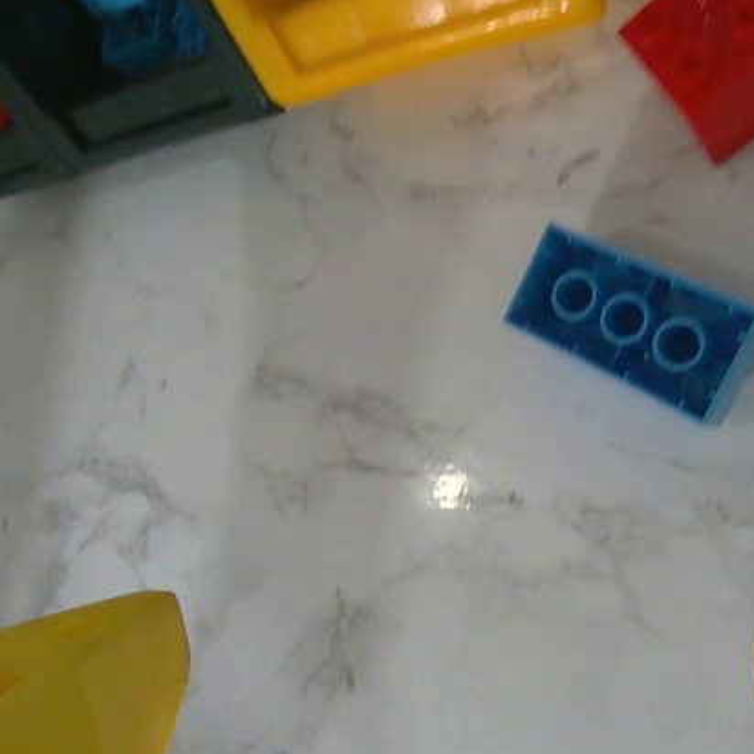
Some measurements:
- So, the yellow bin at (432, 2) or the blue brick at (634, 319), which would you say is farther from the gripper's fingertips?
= yellow bin
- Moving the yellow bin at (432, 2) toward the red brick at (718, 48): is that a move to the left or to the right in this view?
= right
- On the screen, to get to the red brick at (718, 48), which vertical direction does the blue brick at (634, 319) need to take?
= up
